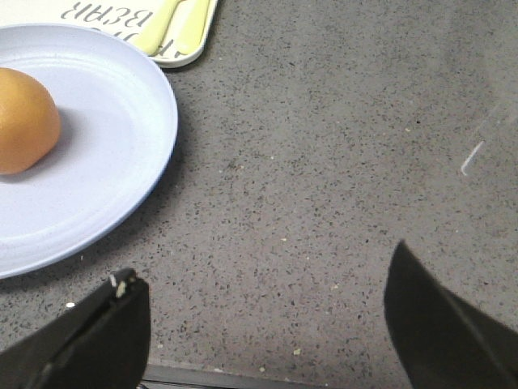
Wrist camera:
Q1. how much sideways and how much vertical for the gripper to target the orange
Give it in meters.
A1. 0.150 left / 0.019 up

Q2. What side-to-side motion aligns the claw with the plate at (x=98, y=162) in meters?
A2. 0.123 left

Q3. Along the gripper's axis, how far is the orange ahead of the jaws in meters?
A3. 0.152

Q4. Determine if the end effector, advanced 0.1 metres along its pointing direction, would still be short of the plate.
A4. yes

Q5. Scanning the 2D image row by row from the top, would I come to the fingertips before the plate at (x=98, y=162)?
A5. no

